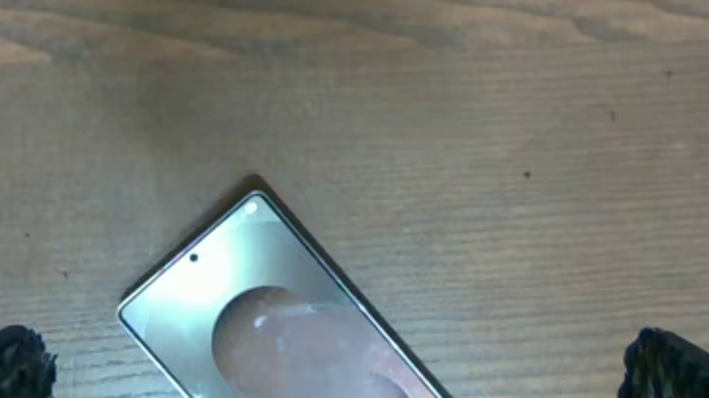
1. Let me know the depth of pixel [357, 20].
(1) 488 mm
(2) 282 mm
(2)
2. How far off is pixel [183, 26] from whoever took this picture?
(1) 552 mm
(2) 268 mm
(2)
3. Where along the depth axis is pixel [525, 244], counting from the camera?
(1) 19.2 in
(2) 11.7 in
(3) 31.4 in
(2)
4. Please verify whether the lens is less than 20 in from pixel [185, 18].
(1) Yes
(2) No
(1)
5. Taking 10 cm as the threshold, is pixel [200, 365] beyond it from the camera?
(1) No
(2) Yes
(2)
